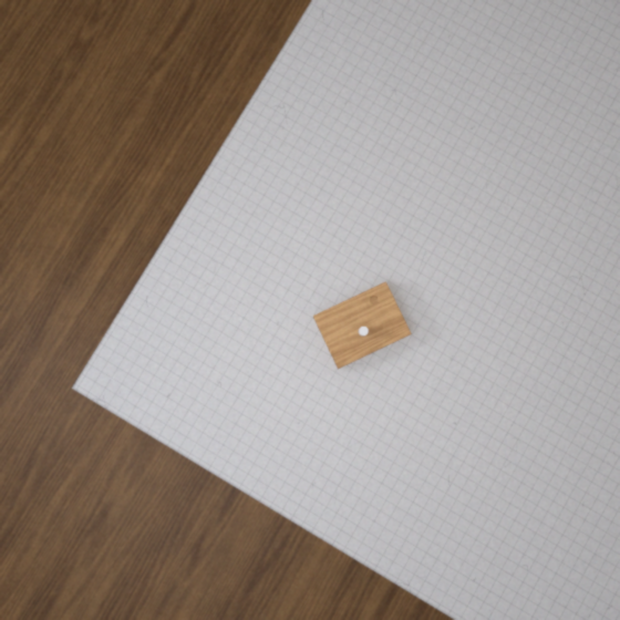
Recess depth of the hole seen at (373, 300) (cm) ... 0.4 centimetres
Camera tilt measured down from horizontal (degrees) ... 84 deg
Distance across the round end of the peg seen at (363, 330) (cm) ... 0.8 centimetres
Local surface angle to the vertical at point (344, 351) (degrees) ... 90 deg
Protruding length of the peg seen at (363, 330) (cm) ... 1.1 centimetres
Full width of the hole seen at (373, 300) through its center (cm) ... 0.8 centimetres
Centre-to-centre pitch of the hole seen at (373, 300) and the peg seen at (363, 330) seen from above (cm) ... 3.0 centimetres
